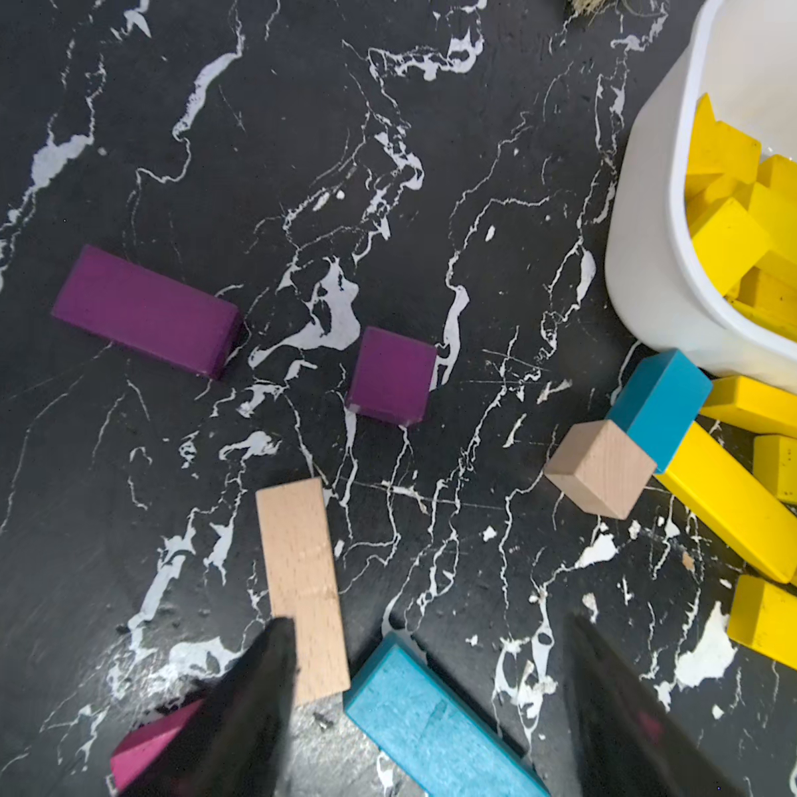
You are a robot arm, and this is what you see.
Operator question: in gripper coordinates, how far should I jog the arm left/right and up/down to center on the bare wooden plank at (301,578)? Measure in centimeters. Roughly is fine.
The gripper should go 5 centimeters left and 5 centimeters down.

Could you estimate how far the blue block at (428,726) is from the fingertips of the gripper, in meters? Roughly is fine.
It's 0.10 meters.

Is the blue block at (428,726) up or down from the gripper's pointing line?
In the gripper frame, pointing straight at the blue block at (428,726) requires the gripper to move down.

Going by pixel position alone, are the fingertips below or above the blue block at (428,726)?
In the frame, the fingertips are above the blue block at (428,726).

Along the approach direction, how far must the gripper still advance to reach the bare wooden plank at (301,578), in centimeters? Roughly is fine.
About 6 centimeters along the axis.

